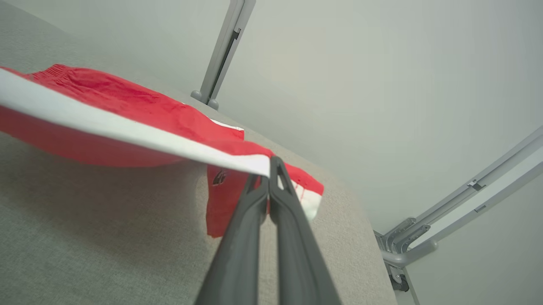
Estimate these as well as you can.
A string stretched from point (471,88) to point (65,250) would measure 983 mm.
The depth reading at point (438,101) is 664 mm.
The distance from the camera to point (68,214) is 185 mm.
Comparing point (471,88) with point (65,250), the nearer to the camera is point (65,250).
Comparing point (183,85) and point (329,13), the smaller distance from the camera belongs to point (329,13).
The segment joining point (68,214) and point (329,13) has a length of 710 mm.
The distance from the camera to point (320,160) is 841 mm.
